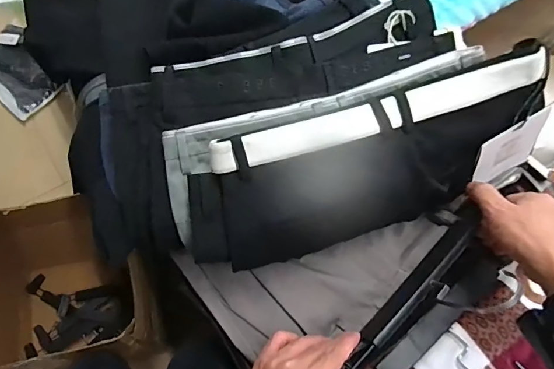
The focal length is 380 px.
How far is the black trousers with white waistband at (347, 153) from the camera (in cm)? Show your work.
Edge pixels: (190, 218), (542, 104)
Actual size: about 42.5 cm
Size in the image = sqrt((542 - 190)^2 + (218 - 104)^2) = 370 px
Distance from the camera = focal length * actual size / size in the image = 380 * 42.5 / 370 = 43.6 cm
